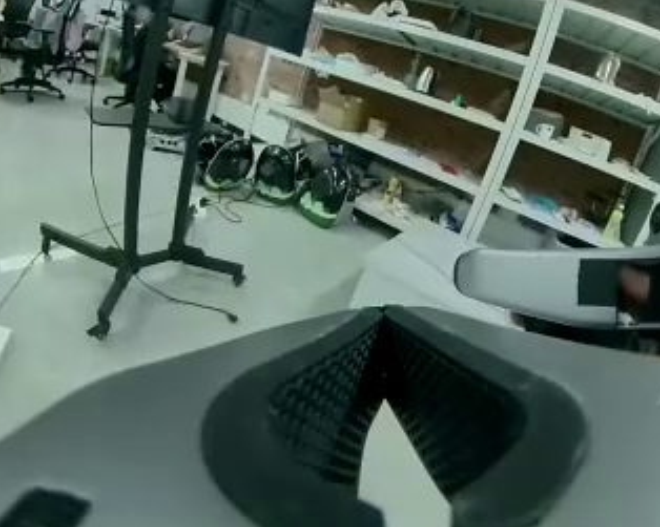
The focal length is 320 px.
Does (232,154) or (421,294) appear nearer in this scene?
(421,294)

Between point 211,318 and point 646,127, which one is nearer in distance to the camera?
point 211,318

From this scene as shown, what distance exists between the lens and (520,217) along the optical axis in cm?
223.2

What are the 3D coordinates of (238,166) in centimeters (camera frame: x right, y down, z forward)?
(-61.3, -60.5, 200.9)

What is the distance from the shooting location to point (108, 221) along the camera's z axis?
147.1 cm

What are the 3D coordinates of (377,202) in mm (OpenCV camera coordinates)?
(340, -433, 2269)

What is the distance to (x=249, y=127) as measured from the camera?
2.54 m

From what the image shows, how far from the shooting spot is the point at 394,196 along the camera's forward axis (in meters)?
2.33

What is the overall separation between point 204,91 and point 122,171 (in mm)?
1339

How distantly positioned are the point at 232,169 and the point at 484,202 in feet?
5.33

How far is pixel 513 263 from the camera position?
0.434 feet

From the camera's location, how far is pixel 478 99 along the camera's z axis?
209.4cm

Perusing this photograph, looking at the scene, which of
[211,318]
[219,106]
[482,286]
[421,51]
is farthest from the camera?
[219,106]

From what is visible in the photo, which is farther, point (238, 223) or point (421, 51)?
point (421, 51)

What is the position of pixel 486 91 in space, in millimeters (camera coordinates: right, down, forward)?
(1232, -1301, 2035)

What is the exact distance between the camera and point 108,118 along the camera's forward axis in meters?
0.89

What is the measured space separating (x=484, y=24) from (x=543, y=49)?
85.7 cm

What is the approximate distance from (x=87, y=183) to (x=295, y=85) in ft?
6.98

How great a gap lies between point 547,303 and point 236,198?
2.17 metres

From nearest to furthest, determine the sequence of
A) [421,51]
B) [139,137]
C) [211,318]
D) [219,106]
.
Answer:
[139,137]
[211,318]
[421,51]
[219,106]

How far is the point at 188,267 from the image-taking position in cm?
142.8

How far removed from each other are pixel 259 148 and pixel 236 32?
179.4 centimetres

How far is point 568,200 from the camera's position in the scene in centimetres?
201.5
